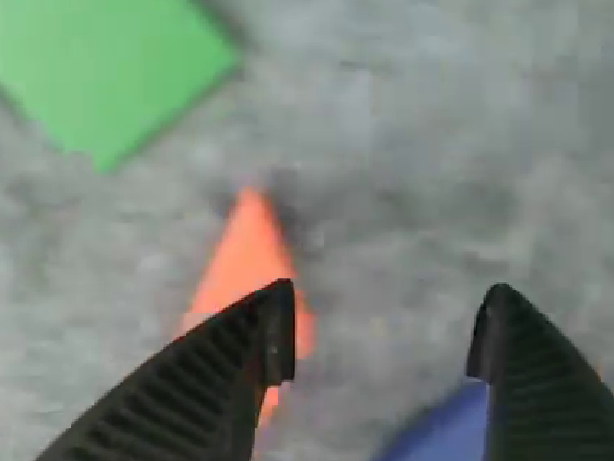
Along the viewing direction, how far away is the spot at pixel 221,49? (in centimetres) -> Approximately 11.7 centimeters
Who's closer to the camera, the green square located at 94,33 or the spot at pixel 456,179? -> The green square located at 94,33
Work out how far the spot at pixel 0,383 is from the camera's viewpoint. (in centimetres) -> Approximately 15.2 centimeters
Is the spot at pixel 568,58 nearer to the camera than the spot at pixel 241,432, or the other way round? -> The spot at pixel 241,432
